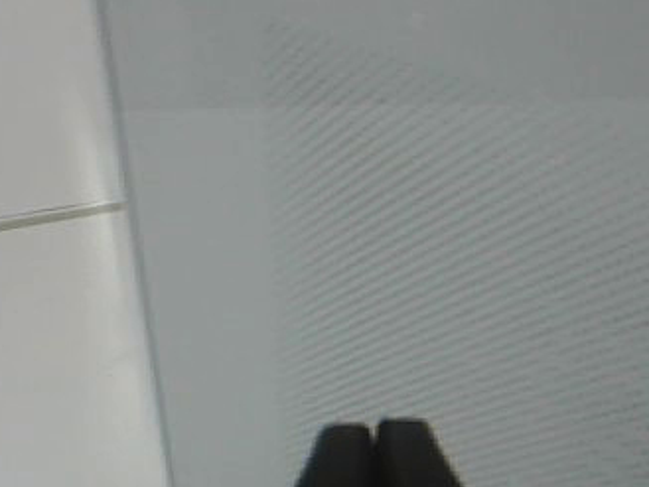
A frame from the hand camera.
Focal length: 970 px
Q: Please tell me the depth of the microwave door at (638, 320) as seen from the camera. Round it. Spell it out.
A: sixteen centimetres
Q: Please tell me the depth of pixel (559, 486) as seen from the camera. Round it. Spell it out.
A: nineteen centimetres
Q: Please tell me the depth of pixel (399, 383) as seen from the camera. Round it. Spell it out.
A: twenty centimetres
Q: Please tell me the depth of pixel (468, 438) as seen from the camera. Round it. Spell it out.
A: twenty centimetres
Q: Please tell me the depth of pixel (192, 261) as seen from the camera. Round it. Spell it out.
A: twenty-three centimetres
